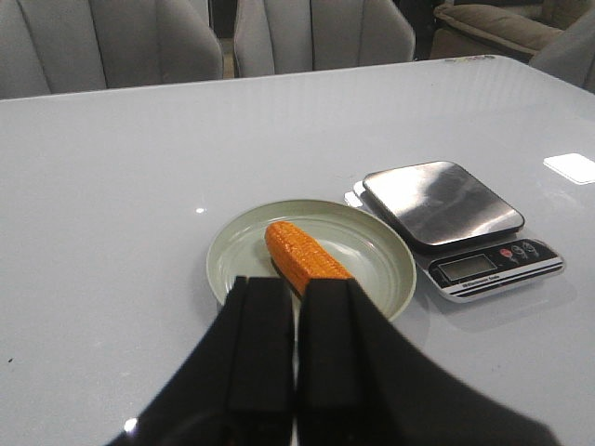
Input: Is the spot at pixel (433,205) farther from the camera than the spot at pixel (299,40), or is it the other way around?
Output: spot at pixel (299,40)
Input: Roughly how far is the spot at pixel (435,18) from the spot at pixel (411,271) in the actual scene? (in cm) Digits only.
Output: 184.9
Input: The spot at pixel (171,426) — depth? (in cm) Digits only.
Output: 6.6
